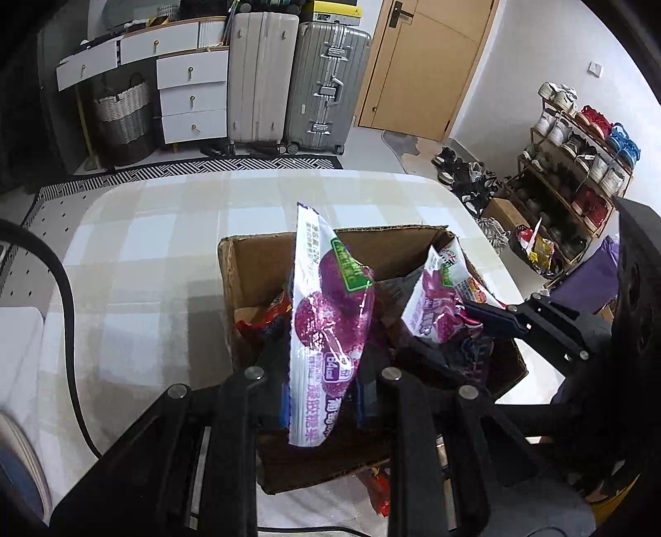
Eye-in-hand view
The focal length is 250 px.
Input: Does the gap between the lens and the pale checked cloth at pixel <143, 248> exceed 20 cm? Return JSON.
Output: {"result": true}
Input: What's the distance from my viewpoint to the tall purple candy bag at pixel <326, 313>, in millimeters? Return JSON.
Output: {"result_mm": 93}
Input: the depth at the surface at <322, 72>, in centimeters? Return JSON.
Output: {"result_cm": 111.3}
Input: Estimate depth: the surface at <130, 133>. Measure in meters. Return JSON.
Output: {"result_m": 1.035}
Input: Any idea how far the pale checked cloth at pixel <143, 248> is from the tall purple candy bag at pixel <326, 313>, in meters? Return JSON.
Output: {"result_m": 0.299}
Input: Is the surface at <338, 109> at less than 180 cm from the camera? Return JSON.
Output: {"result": true}
